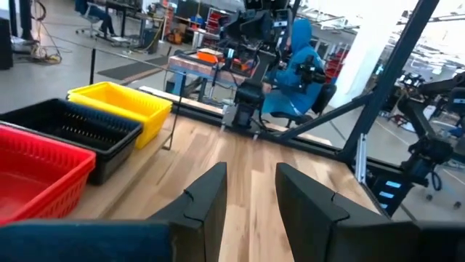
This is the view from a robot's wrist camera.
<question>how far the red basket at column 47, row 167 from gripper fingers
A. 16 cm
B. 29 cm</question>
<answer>B. 29 cm</answer>
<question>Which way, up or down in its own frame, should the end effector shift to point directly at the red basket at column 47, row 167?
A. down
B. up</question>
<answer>A. down</answer>
